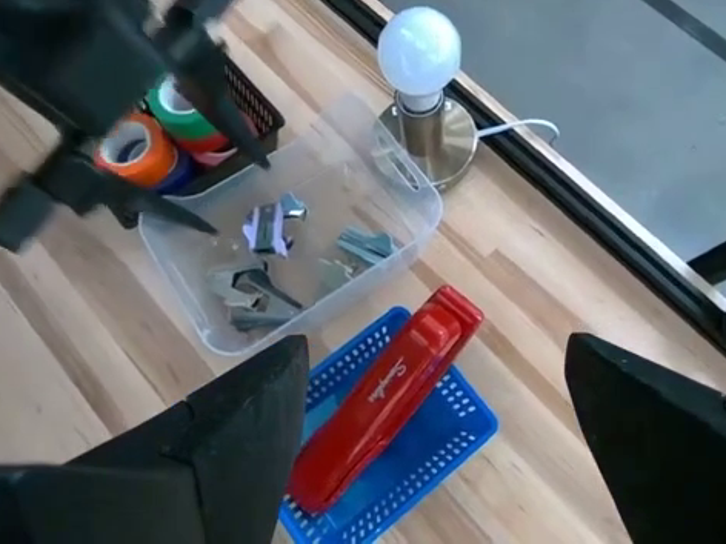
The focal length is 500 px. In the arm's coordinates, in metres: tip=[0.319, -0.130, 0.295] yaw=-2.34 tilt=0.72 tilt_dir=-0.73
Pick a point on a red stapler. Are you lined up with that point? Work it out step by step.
Red stapler: at (382, 394)
Going straight down, the gripper lands at: (426, 424)
Error right in the picture ≈ -0.029 m
Error up in the picture ≈ 0.012 m
Picture right, in the arm's axes = (cos(yaw), sin(yaw)) = (cos(-2.34), sin(-2.34)) = (-0.696, -0.718)
Picture up, in the arm's axes = (-sin(yaw), cos(yaw)) = (0.718, -0.696)
Move = error right * picture right + error up * picture up = -0.029 * (-0.696, -0.718) + 0.012 * (0.718, -0.696) = (0.029, 0.012) m
New position = tip + move = (0.319, -0.130) + (0.029, 0.012) = (0.348, -0.118) m
Distance to move = sqrt(0.029^2 + 0.012^2) = 0.031 m
Lined up (within 0.02 m)? 0.031 >= 0.02, so no
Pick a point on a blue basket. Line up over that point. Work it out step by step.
Blue basket: at (469, 424)
Going straight down, the gripper lands at: (426, 424)
Error right in the picture ≈ 0.031 m
Error up in the picture ≈ -0.002 m
Picture right, in the arm's axes = (cos(yaw), sin(yaw)) = (cos(-2.34), sin(-2.34)) = (-0.696, -0.718)
Picture up, in the arm's axes = (-sin(yaw), cos(yaw)) = (0.718, -0.696)
Move = error right * picture right + error up * picture up = 0.031 * (-0.696, -0.718) + (-0.002) * (0.718, -0.696) = (-0.023, -0.021) m
New position = tip + move = (0.319, -0.130) + (-0.023, -0.021) = (0.296, -0.151) m
Distance to move = sqrt((-0.023)^2 + (-0.021)^2) = 0.031 m
Already lined up (within 0.02 m)? 0.031 >= 0.02, so no
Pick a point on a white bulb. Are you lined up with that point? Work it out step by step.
White bulb: at (420, 53)
Going straight down, the gripper lands at: (426, 424)
Error right in the picture ≈ -0.004 m
Error up in the picture ≈ 0.231 m
Picture right, in the arm's axes = (cos(yaw), sin(yaw)) = (cos(-2.34), sin(-2.34)) = (-0.696, -0.718)
Picture up, in the arm's axes = (-sin(yaw), cos(yaw)) = (0.718, -0.696)
Move = error right * picture right + error up * picture up = -0.004 * (-0.696, -0.718) + 0.231 * (0.718, -0.696) = (0.169, -0.158) m
New position = tip + move = (0.319, -0.130) + (0.169, -0.158) = (0.488, -0.288) m
Distance to move = sqrt(0.169^2 + (-0.158)^2) = 0.231 m
Lined up (within 0.02 m)? 0.231 >= 0.02, so no
